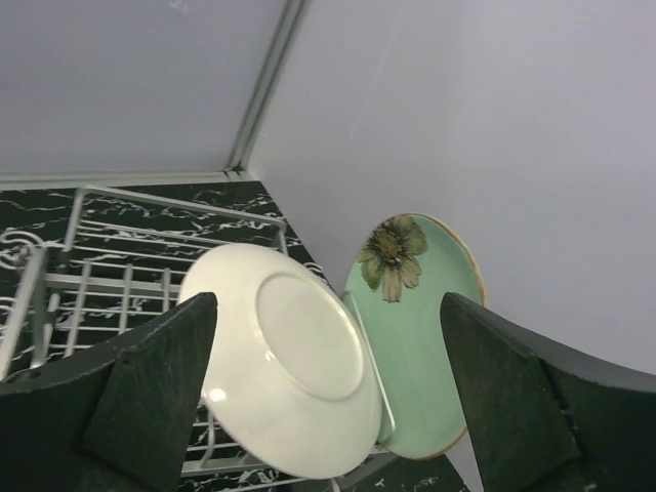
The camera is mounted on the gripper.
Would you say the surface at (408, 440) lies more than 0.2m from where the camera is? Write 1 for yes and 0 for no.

1

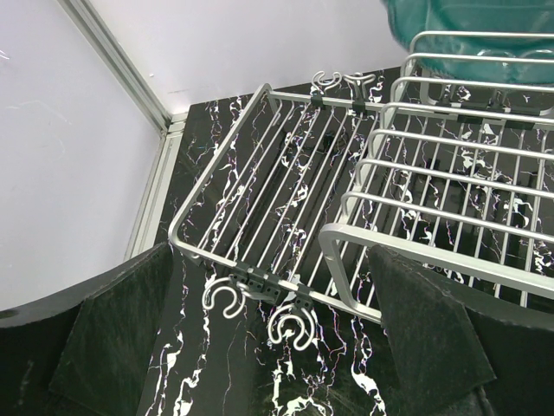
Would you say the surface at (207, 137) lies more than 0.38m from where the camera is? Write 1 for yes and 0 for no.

1

